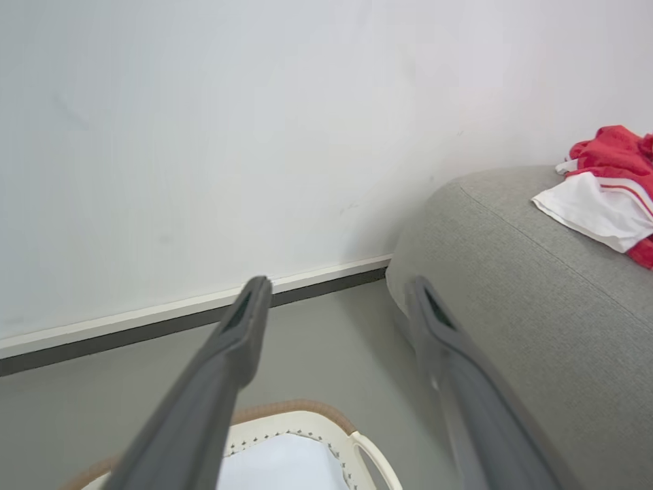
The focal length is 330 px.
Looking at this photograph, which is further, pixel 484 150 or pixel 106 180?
pixel 484 150

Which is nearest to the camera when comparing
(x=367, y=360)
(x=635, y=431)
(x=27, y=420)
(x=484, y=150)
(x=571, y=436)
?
(x=635, y=431)

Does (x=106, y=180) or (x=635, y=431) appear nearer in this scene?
(x=635, y=431)

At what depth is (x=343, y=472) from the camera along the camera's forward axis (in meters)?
0.365

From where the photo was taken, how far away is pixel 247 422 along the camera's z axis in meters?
0.347

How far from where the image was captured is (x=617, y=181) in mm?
384

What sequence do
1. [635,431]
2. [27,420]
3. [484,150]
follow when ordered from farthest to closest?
1. [484,150]
2. [27,420]
3. [635,431]

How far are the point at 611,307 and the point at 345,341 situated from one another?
416 mm

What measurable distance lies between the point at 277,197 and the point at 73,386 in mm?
411

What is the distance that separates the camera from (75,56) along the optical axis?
309mm

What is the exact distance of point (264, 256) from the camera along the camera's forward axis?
0.579 metres

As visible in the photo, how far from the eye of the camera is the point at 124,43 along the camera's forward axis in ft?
1.053

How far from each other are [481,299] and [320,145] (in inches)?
12.21

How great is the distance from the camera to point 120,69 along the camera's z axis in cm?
33.2

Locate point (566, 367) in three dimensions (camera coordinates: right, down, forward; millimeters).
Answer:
(260, 132, 343)

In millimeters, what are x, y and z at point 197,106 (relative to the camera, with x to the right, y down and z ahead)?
(-147, -159, 386)

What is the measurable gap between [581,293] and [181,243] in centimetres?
50.6

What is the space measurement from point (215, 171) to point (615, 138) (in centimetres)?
54.3

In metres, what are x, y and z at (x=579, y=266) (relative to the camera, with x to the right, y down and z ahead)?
(0.281, 0.024, 0.359)

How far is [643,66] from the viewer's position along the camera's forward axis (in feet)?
2.497

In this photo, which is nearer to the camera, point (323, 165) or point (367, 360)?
point (323, 165)

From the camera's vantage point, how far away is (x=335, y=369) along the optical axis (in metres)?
0.578

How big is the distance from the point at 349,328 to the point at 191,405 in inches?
24.19
